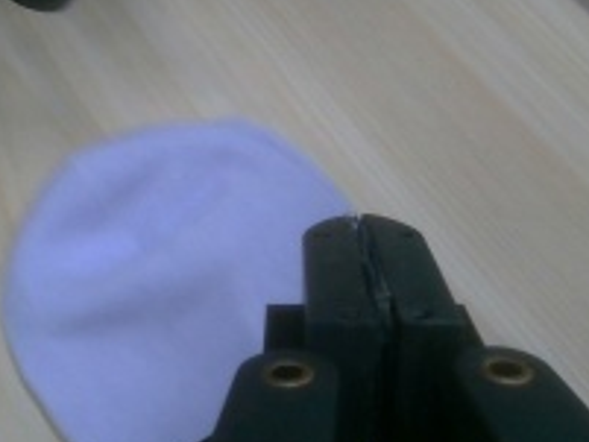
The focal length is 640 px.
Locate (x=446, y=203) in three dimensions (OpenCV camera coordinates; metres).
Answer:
(0.042, -0.005, 0.176)

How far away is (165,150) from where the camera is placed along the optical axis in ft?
0.590

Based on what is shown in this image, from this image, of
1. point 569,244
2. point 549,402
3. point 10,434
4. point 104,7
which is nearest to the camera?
point 549,402

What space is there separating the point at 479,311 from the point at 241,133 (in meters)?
0.082

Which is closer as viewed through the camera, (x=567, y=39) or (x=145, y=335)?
(x=145, y=335)

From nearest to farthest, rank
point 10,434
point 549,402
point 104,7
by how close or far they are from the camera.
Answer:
point 549,402 → point 10,434 → point 104,7

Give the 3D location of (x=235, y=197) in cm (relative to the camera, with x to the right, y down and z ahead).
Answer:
(-1.6, -0.6, 17.3)

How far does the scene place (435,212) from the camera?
6.86 inches

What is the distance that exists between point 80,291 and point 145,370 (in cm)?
2.7

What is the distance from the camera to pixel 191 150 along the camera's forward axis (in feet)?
0.592

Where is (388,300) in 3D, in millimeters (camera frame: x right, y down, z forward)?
(12, 10, 80)

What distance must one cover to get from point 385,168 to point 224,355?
70 millimetres

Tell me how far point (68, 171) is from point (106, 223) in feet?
0.068

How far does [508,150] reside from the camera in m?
0.185

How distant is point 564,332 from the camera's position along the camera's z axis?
15.9 cm

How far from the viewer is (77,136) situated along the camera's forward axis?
181 mm

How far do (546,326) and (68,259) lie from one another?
0.402 ft

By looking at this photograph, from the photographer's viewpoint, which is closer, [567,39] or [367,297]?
[367,297]

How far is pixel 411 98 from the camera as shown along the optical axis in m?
0.193

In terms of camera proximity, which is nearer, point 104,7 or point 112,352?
point 112,352

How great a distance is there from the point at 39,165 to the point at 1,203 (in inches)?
0.57

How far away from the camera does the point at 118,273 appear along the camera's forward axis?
0.161 m

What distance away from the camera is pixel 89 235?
0.166 meters
